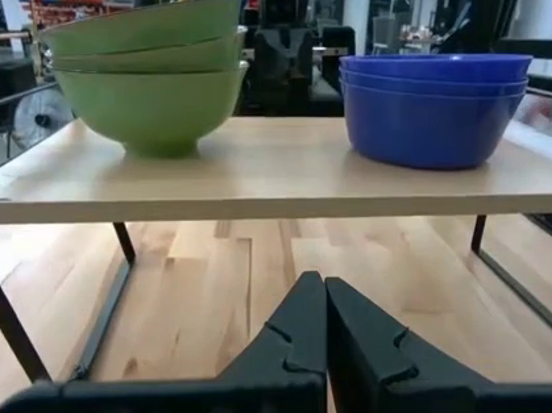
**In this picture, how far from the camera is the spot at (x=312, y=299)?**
~8.7 cm

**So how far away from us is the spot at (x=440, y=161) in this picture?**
~26.5 cm

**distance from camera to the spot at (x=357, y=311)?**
~8.1 cm

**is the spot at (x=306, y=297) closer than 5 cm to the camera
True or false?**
false

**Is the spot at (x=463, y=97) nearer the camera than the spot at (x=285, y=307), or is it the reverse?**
the spot at (x=285, y=307)

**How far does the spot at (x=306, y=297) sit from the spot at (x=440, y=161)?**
~20.7 cm

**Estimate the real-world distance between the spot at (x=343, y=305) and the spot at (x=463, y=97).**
~20.0 cm

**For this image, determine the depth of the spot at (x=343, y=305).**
~8.4 cm

